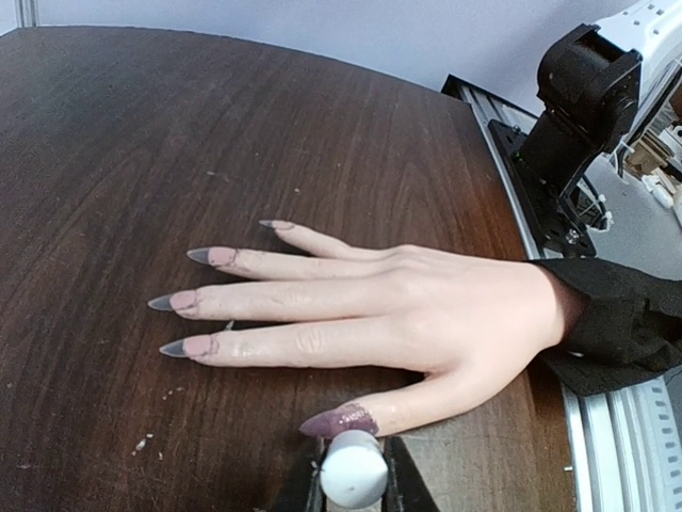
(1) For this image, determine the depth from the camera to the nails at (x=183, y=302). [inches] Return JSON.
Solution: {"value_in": 5.0}
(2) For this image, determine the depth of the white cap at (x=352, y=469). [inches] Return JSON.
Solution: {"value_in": 2.8}
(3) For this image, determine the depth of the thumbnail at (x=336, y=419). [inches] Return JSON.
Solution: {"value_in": 4.5}
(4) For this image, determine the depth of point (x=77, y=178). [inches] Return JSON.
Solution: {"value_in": 6.8}
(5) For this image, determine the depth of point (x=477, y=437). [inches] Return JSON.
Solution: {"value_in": 5.7}
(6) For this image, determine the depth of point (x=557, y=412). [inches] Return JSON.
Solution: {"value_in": 6.5}
